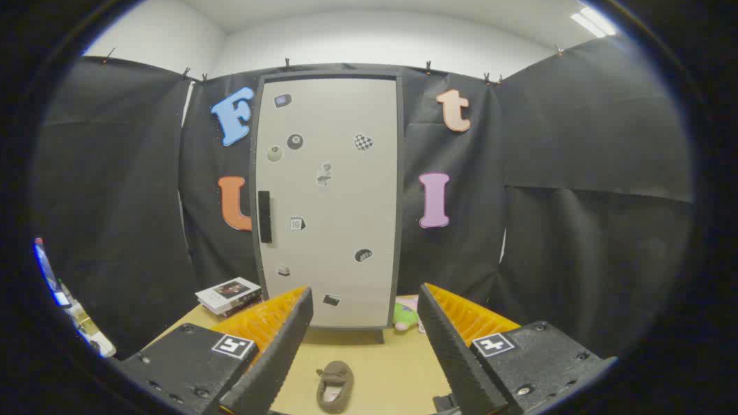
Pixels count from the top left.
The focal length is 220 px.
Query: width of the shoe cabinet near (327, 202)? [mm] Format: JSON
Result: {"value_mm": 375}
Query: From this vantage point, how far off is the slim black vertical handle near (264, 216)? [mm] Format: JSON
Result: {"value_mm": 526}
